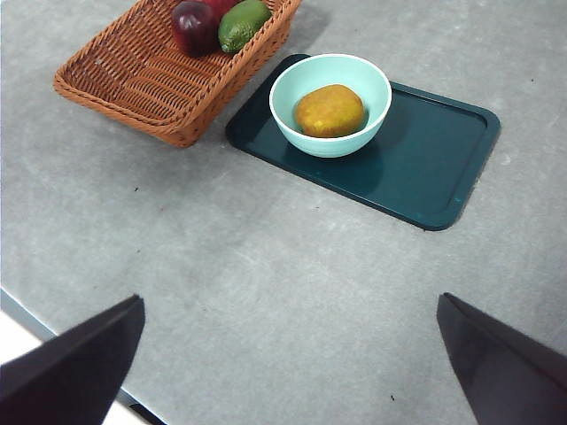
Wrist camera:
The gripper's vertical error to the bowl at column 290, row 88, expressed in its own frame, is 4 centimeters up.
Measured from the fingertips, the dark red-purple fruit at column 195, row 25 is 45 centimeters away.
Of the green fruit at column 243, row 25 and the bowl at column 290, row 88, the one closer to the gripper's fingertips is the bowl.
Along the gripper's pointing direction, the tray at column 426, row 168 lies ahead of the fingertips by 29 centimeters.
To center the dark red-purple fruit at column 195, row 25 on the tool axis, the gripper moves 11 centimeters left and 11 centimeters up.
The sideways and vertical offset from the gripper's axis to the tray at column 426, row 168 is 14 centimeters right and 3 centimeters down.
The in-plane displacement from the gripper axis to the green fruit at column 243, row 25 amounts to 6 centimeters left and 11 centimeters up.
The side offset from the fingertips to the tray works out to 14 centimeters right.
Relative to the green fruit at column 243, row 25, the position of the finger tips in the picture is lower.
